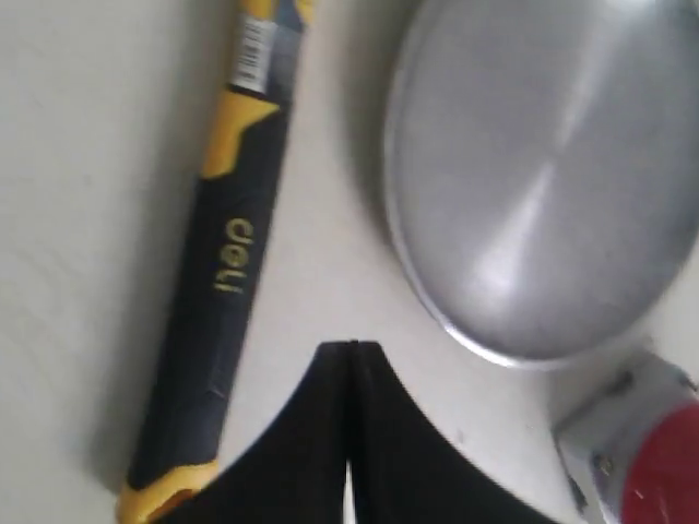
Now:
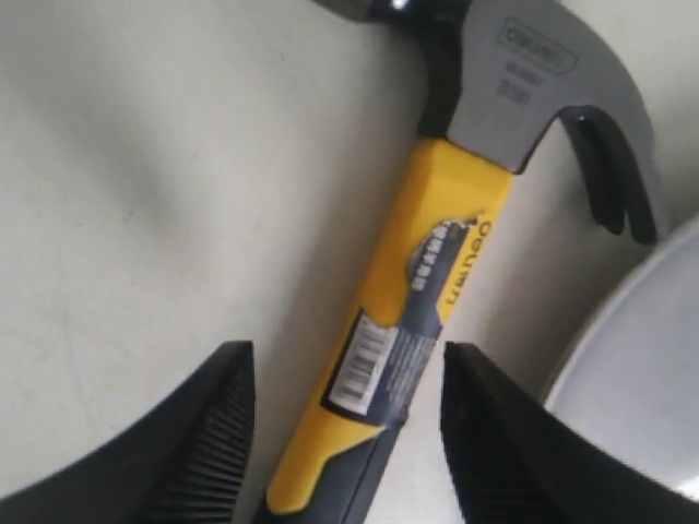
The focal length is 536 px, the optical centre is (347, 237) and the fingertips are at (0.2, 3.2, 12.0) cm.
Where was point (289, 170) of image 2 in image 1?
out of view
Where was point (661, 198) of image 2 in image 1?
out of view
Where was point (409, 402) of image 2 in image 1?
[292, 88]
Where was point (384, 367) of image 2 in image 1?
[267, 55]
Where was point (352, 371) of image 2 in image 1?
[242, 57]
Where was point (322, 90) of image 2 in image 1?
out of view
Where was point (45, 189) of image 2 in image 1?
out of view
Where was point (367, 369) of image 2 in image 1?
[253, 54]
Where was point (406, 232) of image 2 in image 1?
out of view
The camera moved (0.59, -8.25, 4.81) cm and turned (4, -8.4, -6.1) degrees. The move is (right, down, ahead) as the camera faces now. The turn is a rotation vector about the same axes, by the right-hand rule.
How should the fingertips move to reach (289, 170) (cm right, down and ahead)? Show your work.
Same point in image 1: out of view, so can't triangulate
Depth by eye ~ 13.5 cm
Right of the camera = (x - centre x) * depth / focal length = (289 - 347) * 13.5 / 536 = -1.5 cm
Down from the camera = (y - centre y) * depth / focal length = (170 - 237) * 13.5 / 536 = -1.7 cm
From the fingertips = (right, down, depth) - fingertips = (-1.5, -1.7, 13.5) - (0.2, 3.2, 12.0) = (-1.7, -4.9, 1.5) cm
Between the fingers? no
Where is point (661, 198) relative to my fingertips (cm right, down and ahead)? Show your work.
Same point in image 1: out of view, so can't triangulate
Depth by eye ~ 13.8 cm
Right of the camera = (x - centre x) * depth / focal length = (661 - 347) * 13.8 / 536 = 8.1 cm
Down from the camera = (y - centre y) * depth / focal length = (198 - 237) * 13.8 / 536 = -1.0 cm
From the fingertips = (right, down, depth) - fingertips = (8.1, -1.0, 13.8) - (0.2, 3.2, 12.0) = (7.9, -4.2, 1.8) cm
Between the fingers? no
